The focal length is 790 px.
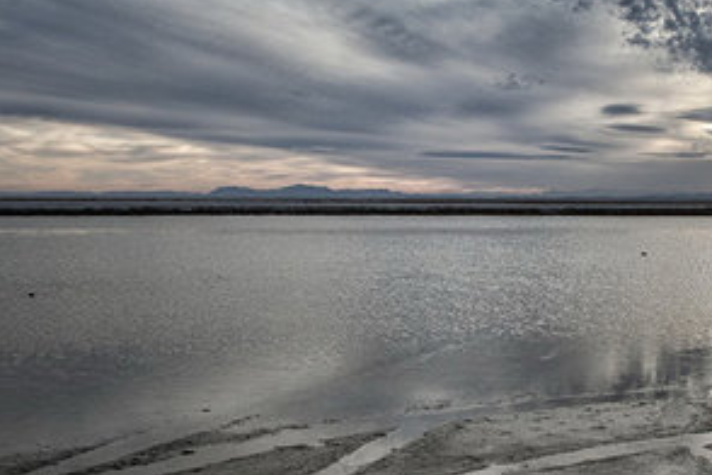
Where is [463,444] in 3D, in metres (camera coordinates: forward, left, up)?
(11.34, -1.58, -3.05)

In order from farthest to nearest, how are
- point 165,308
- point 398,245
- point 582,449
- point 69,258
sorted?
1. point 398,245
2. point 69,258
3. point 165,308
4. point 582,449

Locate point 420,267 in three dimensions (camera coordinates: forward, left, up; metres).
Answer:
(41.51, -3.43, -1.62)

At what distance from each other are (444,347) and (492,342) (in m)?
1.39

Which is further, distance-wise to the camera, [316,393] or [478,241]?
[478,241]

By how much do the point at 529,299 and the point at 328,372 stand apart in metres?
12.9

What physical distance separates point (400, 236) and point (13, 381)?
6010 centimetres

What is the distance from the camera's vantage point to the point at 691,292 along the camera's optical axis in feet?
95.7

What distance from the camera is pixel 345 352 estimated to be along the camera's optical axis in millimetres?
18907

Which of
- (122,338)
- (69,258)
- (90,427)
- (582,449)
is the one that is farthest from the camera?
(69,258)

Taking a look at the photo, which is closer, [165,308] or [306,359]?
[306,359]

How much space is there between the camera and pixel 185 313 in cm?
2507

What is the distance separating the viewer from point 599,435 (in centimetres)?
1149

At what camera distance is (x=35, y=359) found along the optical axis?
1832cm

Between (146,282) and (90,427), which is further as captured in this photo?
(146,282)

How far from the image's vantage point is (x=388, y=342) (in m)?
20.1

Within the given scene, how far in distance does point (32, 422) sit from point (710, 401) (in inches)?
446

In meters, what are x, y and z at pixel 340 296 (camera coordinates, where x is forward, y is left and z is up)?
(29.19, 0.49, -2.20)

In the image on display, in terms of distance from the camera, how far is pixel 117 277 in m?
36.6

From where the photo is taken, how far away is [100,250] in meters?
54.5

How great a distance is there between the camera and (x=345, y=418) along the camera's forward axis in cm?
1318

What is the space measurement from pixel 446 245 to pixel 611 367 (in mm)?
43726

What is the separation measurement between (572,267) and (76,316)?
82.2 feet
